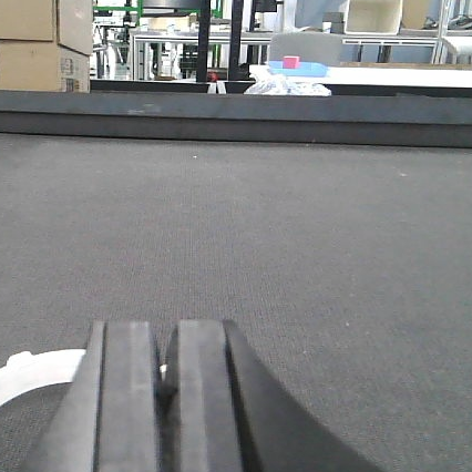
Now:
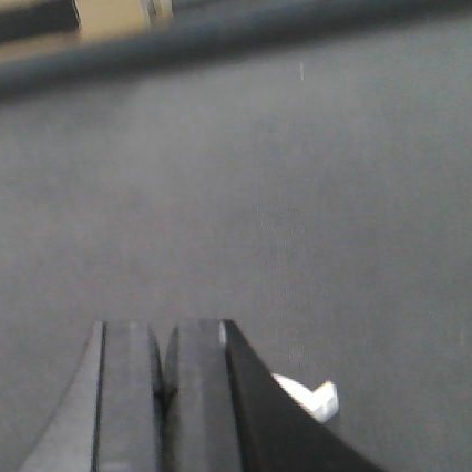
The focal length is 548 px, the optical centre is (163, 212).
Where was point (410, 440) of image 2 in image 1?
hidden
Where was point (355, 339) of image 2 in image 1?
hidden
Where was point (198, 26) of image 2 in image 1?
[110, 103]
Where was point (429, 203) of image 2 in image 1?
[289, 256]
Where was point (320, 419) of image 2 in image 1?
hidden
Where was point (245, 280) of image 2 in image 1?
[103, 290]
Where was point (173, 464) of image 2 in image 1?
on the gripper
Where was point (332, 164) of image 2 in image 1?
[209, 219]
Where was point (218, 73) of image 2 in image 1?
[120, 147]
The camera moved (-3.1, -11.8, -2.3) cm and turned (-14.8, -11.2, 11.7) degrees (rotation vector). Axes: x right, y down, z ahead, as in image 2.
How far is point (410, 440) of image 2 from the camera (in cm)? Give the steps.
In image 1: hidden, so can't triangulate
Depth by eye: about 34.3 cm
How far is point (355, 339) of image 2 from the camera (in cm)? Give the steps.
In image 1: hidden, so can't triangulate
Depth by eye: about 41.5 cm
